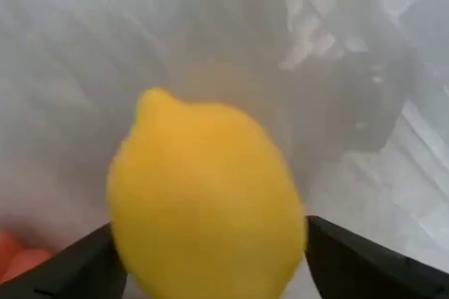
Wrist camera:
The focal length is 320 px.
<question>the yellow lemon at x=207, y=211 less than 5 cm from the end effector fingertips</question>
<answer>Yes.</answer>
